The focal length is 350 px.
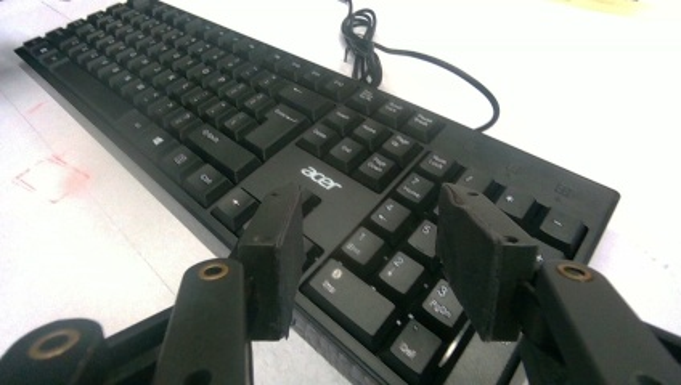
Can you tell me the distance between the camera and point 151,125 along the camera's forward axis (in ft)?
0.674

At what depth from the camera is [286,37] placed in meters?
0.307

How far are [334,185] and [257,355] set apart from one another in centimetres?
8.0

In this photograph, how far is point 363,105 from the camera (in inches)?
7.81

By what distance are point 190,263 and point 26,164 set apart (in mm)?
149

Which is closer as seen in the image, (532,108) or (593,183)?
(593,183)

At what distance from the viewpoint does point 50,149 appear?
22.8 centimetres

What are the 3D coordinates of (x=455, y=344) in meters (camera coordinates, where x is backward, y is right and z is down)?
(-0.118, 0.039, 0.052)

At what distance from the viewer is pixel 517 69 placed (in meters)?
0.253

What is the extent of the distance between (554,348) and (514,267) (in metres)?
0.015

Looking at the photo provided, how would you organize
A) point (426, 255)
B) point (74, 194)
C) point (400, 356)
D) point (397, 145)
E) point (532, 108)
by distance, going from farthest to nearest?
point (532, 108)
point (74, 194)
point (397, 145)
point (426, 255)
point (400, 356)

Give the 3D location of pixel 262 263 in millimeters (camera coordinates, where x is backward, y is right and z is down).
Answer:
(-74, -16, 15)

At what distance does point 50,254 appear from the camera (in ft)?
0.568

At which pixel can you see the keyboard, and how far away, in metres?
(243, 105), 0.214 metres

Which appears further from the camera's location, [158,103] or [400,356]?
[158,103]

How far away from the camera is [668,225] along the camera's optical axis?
0.529 feet

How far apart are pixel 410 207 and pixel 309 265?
5.1 centimetres

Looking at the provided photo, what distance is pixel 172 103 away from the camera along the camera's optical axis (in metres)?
0.217
